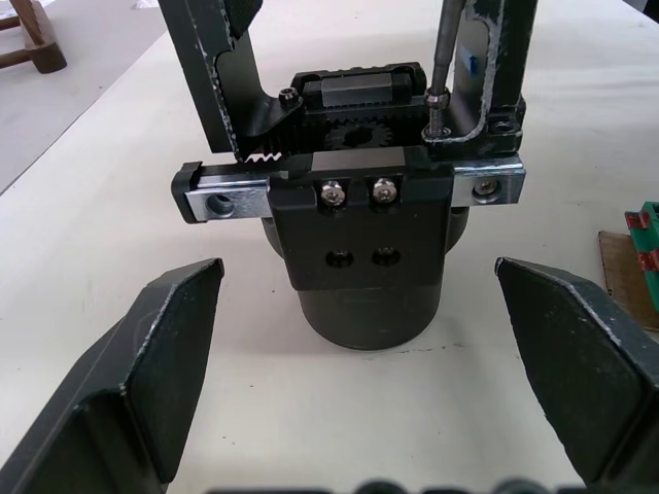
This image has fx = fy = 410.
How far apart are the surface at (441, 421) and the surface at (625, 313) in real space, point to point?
roughly 2.2 inches

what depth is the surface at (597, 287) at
Looks like 2.9 inches.

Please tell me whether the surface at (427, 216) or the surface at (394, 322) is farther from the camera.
My answer is the surface at (394, 322).

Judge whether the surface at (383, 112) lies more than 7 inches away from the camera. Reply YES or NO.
NO

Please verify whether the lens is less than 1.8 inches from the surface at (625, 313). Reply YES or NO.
NO

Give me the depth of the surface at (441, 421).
4.1 inches.

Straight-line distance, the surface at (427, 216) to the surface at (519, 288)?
The distance is about 1.2 inches.

